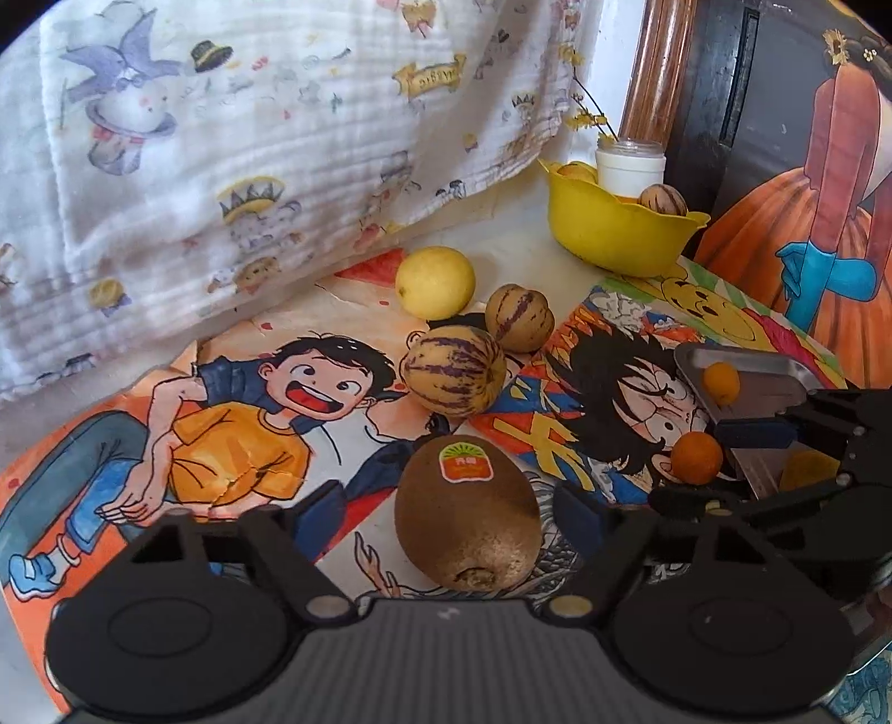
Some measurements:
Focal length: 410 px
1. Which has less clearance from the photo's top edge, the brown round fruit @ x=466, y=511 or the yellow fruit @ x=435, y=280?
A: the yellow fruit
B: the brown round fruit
A: the yellow fruit
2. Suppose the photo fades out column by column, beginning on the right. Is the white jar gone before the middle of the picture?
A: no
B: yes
B: yes
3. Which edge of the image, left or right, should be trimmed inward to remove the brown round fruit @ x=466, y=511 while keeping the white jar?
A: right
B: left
B: left
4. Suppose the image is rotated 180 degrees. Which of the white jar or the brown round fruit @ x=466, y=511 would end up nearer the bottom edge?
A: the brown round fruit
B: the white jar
B: the white jar
